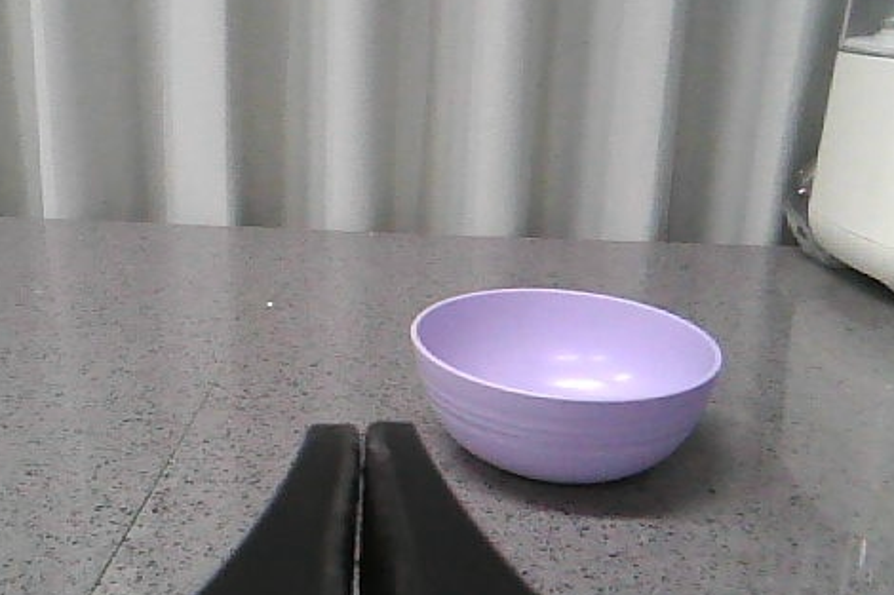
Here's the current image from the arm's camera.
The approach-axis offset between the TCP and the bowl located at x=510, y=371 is 12in.
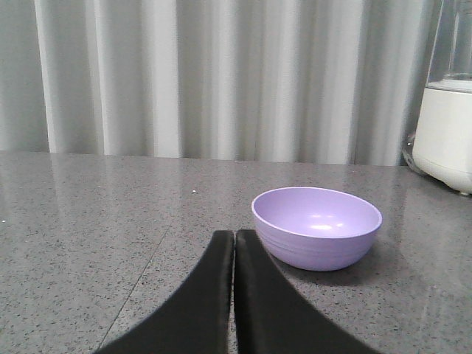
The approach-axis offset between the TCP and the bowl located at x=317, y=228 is 11in.
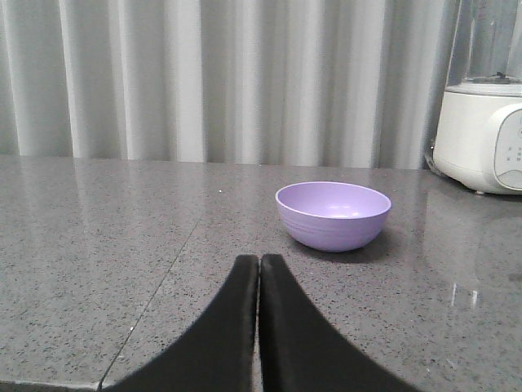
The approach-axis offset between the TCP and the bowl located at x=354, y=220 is 11in.
